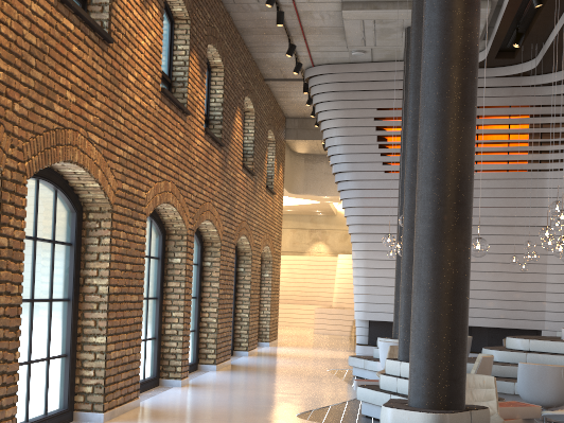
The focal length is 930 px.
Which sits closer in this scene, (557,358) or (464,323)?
(464,323)

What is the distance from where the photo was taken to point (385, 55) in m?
18.9

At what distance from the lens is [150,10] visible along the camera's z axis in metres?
10.9

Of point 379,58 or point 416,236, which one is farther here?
point 379,58

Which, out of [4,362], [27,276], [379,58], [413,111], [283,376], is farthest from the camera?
[379,58]

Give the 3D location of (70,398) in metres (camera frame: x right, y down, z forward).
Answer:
(-2.16, 1.91, 9.33)

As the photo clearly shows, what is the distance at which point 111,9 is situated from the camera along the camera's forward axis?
9423 mm

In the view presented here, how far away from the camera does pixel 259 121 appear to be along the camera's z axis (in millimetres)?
20573

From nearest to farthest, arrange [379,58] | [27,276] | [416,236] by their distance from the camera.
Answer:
[416,236] → [27,276] → [379,58]

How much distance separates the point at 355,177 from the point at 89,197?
10685 mm

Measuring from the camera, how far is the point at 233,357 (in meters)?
19.4

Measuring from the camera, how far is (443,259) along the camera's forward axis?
245 inches

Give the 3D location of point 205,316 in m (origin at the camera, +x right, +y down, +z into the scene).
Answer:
(-1.33, 1.82, 16.08)

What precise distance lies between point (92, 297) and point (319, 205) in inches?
1036

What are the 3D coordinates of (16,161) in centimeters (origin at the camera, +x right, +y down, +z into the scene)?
(-203, -38, 705)

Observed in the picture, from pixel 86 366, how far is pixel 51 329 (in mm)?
760

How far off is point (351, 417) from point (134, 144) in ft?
13.3

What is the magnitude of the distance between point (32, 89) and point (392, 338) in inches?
384

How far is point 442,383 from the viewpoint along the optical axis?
6151 millimetres

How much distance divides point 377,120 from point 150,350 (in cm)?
856

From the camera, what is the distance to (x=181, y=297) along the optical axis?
13.3m

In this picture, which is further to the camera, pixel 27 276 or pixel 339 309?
pixel 339 309

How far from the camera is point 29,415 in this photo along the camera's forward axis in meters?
8.36
